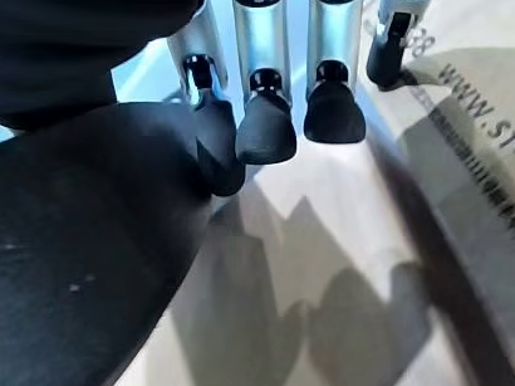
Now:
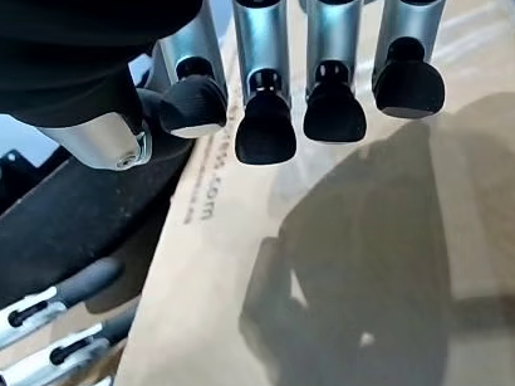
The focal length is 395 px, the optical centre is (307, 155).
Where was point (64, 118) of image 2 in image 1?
on the gripper
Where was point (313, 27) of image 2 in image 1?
on the gripper
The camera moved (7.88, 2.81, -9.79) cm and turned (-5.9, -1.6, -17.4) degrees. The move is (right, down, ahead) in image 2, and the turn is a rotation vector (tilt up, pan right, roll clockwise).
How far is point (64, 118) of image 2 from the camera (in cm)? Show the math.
Match in image 1: it moves with the camera, so can't triangulate
Estimated depth ≈ 8.1 cm
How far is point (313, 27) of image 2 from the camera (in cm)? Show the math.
Match in image 1: it moves with the camera, so can't triangulate
Estimated depth ≈ 12.1 cm
